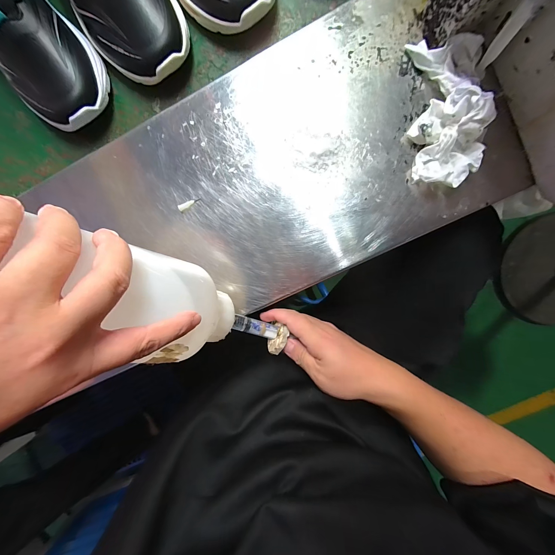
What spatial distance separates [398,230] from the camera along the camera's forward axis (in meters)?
0.260

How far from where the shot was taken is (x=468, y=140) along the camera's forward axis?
0.763 ft

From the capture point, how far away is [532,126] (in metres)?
0.224

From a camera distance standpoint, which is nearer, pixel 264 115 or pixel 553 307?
pixel 264 115

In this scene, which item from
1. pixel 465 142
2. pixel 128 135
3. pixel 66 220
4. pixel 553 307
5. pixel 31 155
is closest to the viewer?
pixel 66 220

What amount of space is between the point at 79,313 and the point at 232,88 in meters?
0.254

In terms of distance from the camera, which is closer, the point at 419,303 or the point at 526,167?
the point at 526,167

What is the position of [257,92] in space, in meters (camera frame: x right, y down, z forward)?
(-0.020, -0.188, 0.254)

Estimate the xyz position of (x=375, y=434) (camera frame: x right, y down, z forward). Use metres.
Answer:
(0.105, 0.169, 0.269)

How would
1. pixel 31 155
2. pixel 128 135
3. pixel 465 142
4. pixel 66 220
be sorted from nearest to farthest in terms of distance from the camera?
pixel 66 220
pixel 465 142
pixel 128 135
pixel 31 155

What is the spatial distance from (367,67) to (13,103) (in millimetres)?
417

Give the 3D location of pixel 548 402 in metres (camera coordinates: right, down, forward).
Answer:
(0.978, 0.452, 0.901)

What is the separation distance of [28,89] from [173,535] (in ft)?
1.442

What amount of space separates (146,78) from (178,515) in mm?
408

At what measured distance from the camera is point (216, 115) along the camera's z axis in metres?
0.260

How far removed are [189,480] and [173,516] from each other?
0.023 meters

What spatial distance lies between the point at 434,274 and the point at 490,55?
0.746 ft

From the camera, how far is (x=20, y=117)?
1.016 feet

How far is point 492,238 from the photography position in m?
0.306

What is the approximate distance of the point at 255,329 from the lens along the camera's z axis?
0.278 metres

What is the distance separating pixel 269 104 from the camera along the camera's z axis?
0.255 metres

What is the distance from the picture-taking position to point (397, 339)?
0.381 meters

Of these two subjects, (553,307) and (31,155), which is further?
(553,307)
